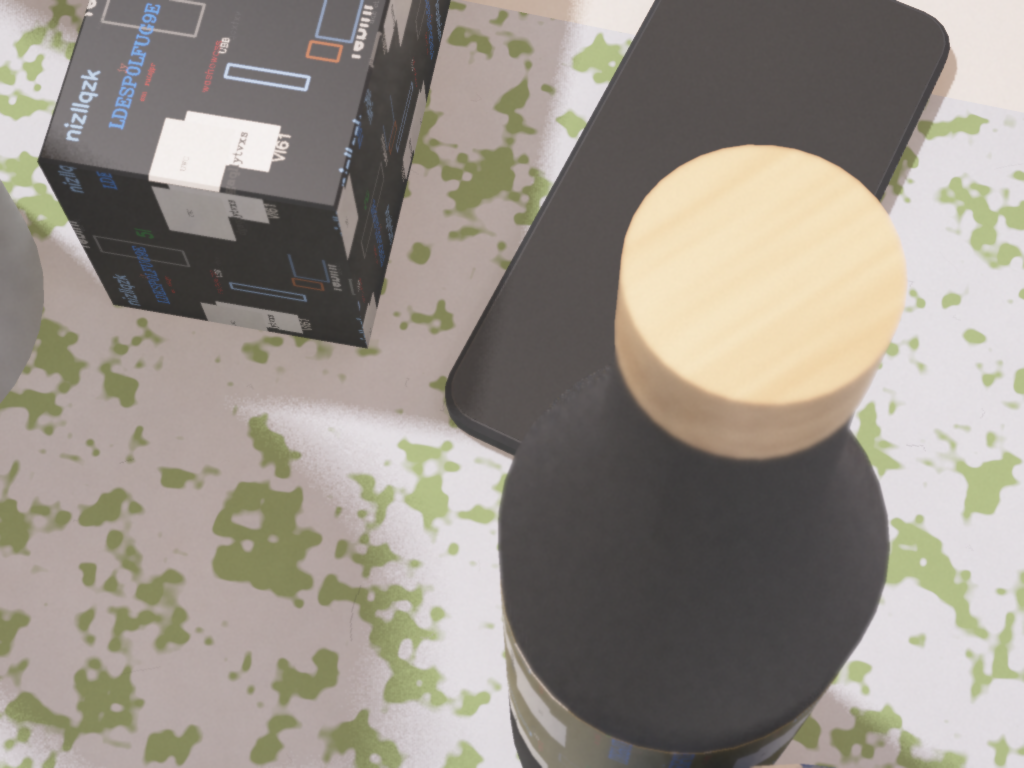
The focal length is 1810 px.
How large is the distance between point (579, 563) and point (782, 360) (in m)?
0.072

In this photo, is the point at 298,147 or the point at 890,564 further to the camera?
the point at 890,564

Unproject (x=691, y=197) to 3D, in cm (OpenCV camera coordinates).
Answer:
(1.9, -2.0, 19.4)

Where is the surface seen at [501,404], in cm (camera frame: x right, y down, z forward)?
(-0.2, 0.5, 42.4)

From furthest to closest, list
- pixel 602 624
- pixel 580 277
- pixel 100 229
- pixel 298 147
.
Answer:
pixel 580 277
pixel 100 229
pixel 298 147
pixel 602 624

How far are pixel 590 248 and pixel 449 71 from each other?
0.066m

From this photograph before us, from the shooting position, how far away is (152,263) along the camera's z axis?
414 millimetres

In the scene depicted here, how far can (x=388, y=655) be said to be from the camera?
411mm

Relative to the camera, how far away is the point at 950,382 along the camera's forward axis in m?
0.433

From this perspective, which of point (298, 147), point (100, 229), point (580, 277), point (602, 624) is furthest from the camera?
point (580, 277)

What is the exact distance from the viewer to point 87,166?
37.4 cm

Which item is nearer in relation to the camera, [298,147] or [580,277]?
[298,147]

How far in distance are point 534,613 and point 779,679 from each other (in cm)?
3.7

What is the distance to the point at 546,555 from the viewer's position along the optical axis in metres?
0.259

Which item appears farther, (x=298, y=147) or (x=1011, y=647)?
(x=1011, y=647)

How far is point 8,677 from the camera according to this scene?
1.345ft

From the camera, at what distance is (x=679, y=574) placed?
23.8 cm

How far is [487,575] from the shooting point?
0.417m

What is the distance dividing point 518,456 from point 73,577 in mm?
176

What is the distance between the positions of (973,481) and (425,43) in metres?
0.169

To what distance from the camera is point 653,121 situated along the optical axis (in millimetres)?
451

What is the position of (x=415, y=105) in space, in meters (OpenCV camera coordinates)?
(-0.024, -0.069, 0.446)

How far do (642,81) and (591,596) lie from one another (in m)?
0.230
